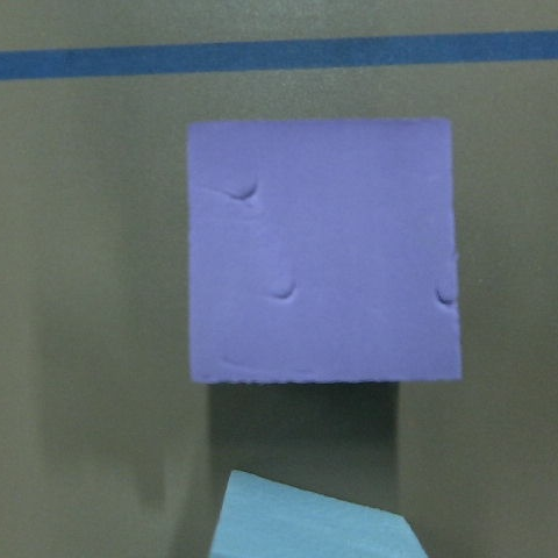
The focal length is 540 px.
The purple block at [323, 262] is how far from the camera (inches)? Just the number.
4.8
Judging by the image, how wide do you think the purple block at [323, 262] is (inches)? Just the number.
2.4
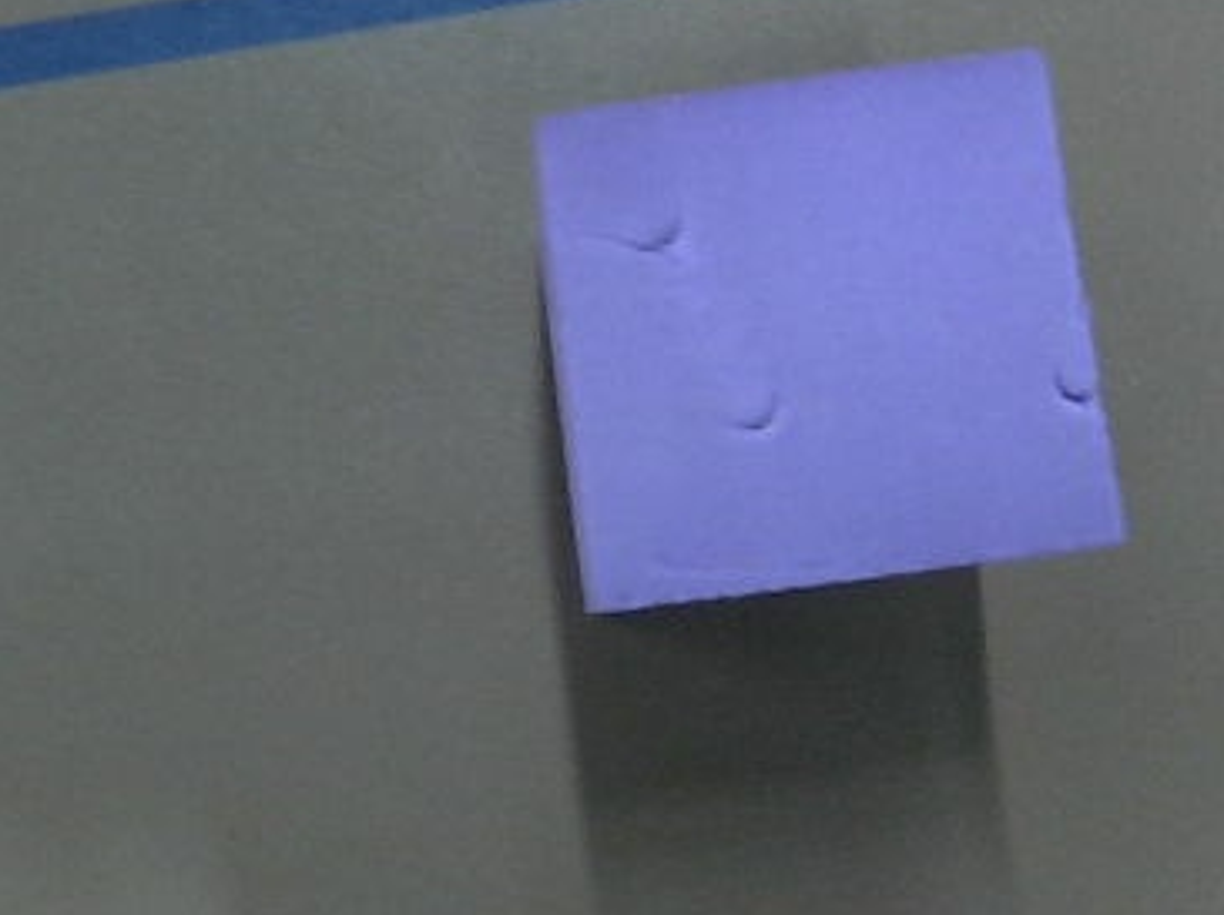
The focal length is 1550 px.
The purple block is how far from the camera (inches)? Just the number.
7.1
